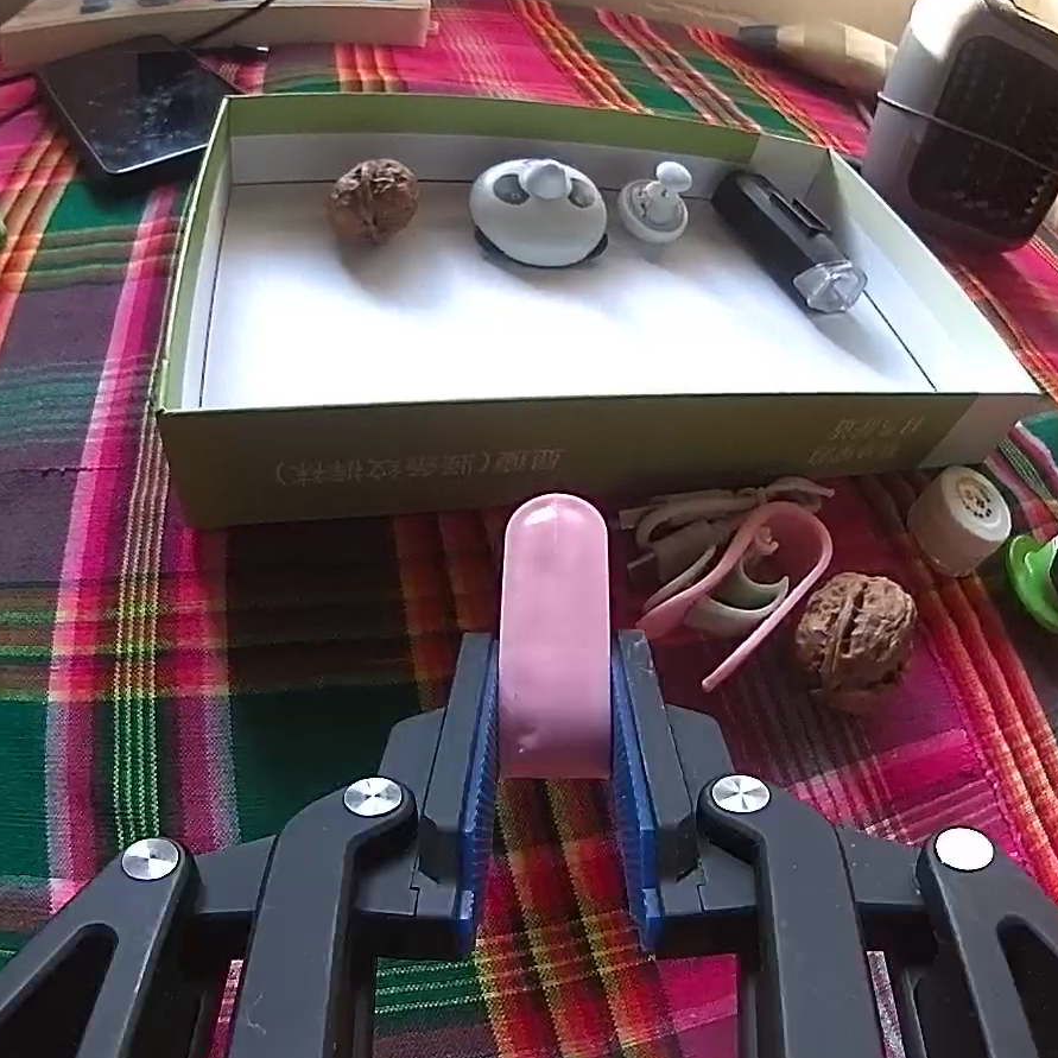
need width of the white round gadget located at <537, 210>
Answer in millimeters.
44 mm
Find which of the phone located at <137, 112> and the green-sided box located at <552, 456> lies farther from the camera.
The phone
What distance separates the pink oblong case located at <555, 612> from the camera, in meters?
0.116 m
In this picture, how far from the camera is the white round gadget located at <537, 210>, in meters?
0.221 m
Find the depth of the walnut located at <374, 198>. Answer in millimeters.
201 mm
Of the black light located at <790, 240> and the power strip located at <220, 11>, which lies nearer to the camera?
The black light
